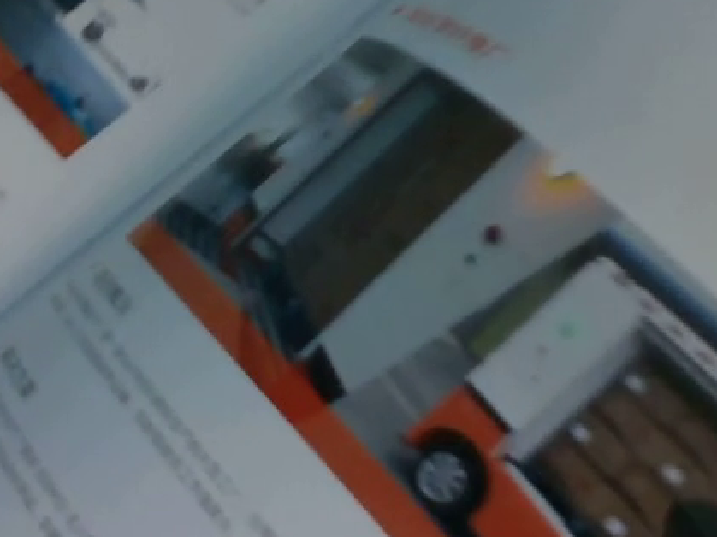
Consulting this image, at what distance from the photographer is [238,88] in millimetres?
283

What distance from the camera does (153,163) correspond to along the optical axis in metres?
0.278

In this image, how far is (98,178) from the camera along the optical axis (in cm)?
27.7

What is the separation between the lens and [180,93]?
0.282m

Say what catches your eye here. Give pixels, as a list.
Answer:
- book (209, 295)

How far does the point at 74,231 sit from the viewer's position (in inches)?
10.76

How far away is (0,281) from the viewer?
270 millimetres

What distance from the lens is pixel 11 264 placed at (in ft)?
0.889
